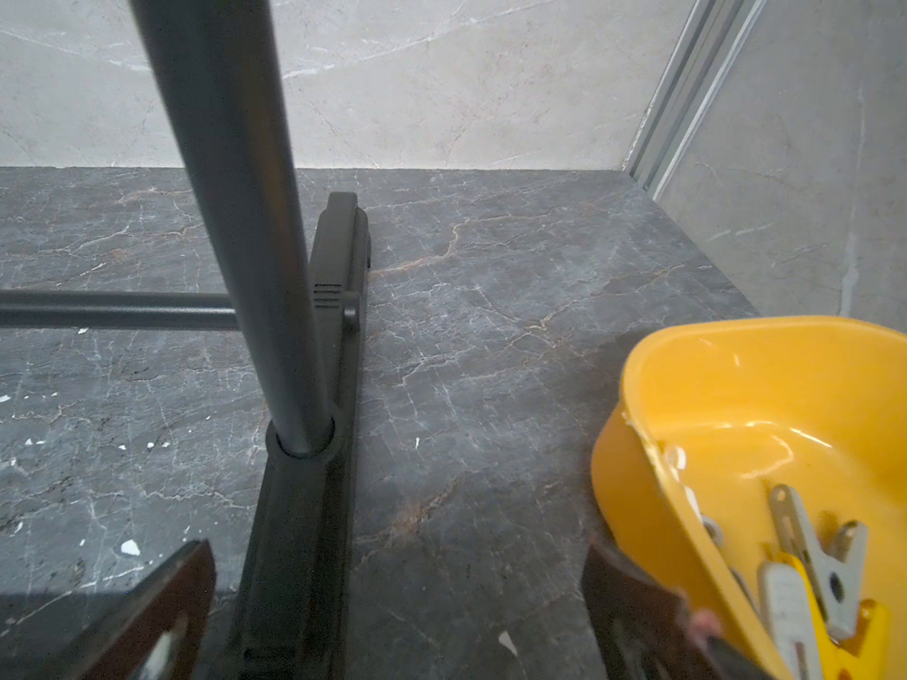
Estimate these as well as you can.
> Work out how far the yellow bin at [822, 404] is from the camera's viewpoint. Use mm. Use a full sentence.
From the viewpoint of this photo, the yellow bin at [822, 404] is 194 mm away.
> Compute the lateral displacement of the yellow bin at [822, 404] from the center of the fingertips. Use mm. Use a full sentence.
Seen from the wrist camera, the yellow bin at [822, 404] is offset from the fingertips by 212 mm right.
